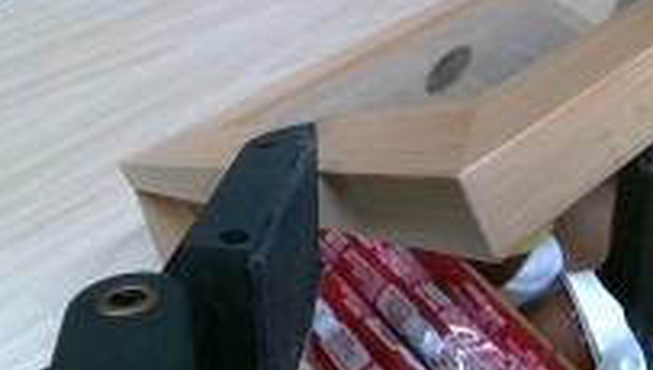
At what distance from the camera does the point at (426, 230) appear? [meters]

0.094 m

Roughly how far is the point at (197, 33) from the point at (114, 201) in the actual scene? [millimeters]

135 mm

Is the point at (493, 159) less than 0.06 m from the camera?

No

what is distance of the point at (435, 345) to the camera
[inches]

9.1 in

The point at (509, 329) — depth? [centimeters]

23.6 cm

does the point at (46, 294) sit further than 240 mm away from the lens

Yes

